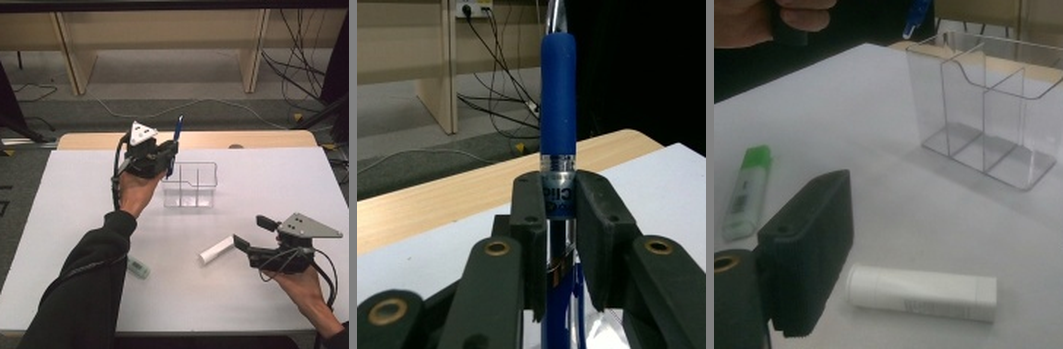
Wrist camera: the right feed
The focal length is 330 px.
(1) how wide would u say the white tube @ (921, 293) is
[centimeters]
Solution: 2.3 cm
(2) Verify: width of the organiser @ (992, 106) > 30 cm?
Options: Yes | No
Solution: No
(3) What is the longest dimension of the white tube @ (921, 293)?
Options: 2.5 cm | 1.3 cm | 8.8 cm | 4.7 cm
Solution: 8.8 cm
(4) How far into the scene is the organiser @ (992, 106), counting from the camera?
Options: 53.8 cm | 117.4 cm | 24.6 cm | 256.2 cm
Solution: 24.6 cm
